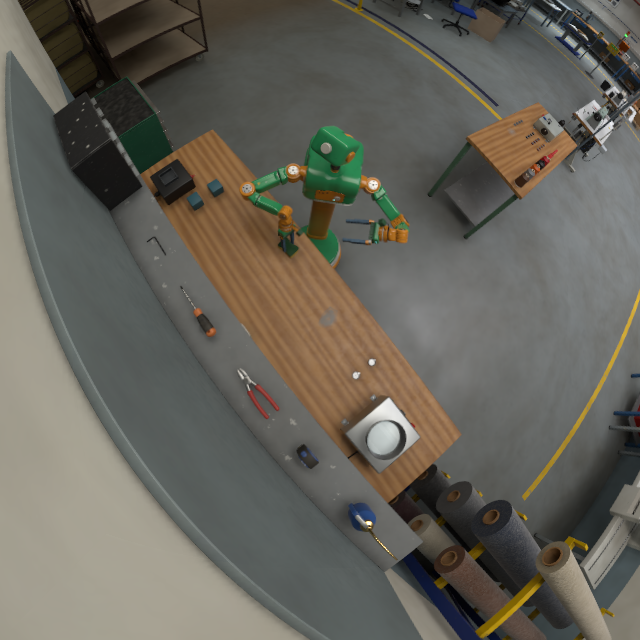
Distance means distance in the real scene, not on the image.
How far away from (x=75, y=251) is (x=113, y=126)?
1759mm

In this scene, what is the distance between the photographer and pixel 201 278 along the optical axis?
3.201ft

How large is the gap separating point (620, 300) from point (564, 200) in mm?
1552

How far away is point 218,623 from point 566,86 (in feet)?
26.39

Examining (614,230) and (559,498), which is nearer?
(559,498)

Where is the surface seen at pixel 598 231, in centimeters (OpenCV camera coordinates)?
(379.0, -120.4, 300.4)

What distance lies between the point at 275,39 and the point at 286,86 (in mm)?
1158

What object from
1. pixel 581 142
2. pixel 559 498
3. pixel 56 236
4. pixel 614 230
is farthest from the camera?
pixel 614 230

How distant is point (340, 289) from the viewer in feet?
5.07

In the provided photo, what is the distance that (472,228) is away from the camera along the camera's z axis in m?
2.70

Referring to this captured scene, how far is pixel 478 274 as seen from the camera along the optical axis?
8.576 ft

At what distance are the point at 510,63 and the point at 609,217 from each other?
3178 millimetres

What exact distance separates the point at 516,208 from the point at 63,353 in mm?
3736

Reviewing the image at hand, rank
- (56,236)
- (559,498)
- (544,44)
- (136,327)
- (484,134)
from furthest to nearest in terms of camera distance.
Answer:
1. (544,44)
2. (559,498)
3. (484,134)
4. (136,327)
5. (56,236)

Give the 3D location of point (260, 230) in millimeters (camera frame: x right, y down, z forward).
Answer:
(-305, -458, 1557)

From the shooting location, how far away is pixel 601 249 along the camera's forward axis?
9.684 feet

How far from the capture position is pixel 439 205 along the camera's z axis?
2696 mm

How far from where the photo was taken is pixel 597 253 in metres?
2.92

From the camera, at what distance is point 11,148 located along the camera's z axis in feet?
1.11

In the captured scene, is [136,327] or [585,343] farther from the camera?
[585,343]

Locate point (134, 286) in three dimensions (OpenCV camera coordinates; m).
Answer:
(-0.509, -0.092, 0.763)

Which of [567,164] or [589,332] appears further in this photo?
[567,164]

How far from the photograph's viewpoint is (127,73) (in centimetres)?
245.3
